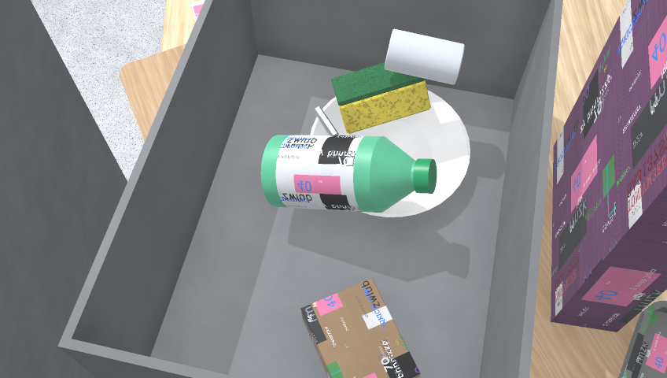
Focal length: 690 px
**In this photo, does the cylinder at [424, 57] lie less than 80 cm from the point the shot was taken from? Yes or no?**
yes

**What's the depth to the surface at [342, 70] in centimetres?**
Maybe 76.9 cm.

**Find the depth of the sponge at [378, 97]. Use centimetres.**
About 65.9 cm.

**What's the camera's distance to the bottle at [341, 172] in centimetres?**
I'd say 59.3 cm.

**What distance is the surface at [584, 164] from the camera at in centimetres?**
Looks like 59.5 cm.

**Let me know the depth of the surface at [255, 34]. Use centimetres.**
Somewhere near 75.2 cm.

